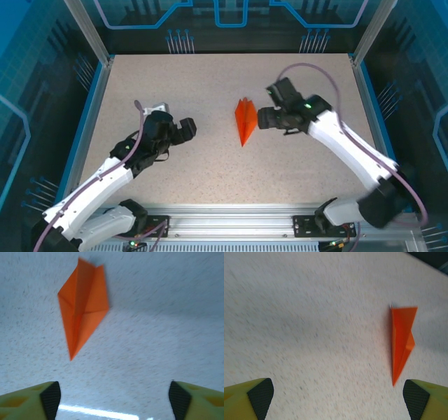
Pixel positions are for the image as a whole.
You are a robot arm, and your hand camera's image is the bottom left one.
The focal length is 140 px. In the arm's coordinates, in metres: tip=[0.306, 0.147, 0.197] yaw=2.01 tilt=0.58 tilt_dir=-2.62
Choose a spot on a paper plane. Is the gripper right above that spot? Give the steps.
Paper plane: pixel (82, 308)
Going straight down, the gripper lands at: (119, 365)
Offset right in the picture ≈ -0.074 m
Offset up in the picture ≈ 0.118 m
Picture right, in the arm's axes = (cos(yaw), sin(yaw)) = (cos(2.01), sin(2.01)) = (-0.425, 0.905)
Picture up, in the arm's axes = (-sin(yaw), cos(yaw)) = (-0.905, -0.425)
Move = offset right × picture right + offset up × picture up = -0.074 × (-0.425, 0.905) + 0.118 × (-0.905, -0.425) = (-0.075, -0.117) m
Goal = tip + move = (0.306, 0.147) + (-0.075, -0.117) = (0.231, 0.030) m
Length of the move = √((-0.075)² + (-0.117)²) = 0.139 m
Lined up (within 0.02 m)? 0.139 ≥ 0.02, so no
